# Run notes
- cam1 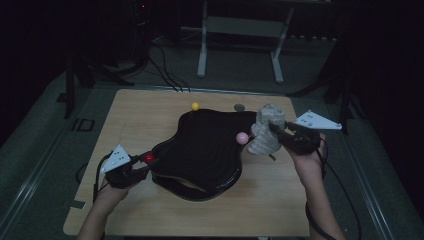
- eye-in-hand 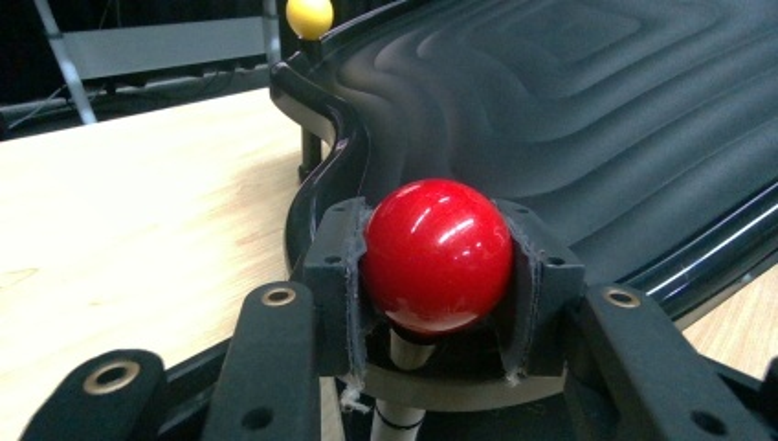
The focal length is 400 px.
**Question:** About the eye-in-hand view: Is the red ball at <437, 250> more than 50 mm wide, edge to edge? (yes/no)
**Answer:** No.

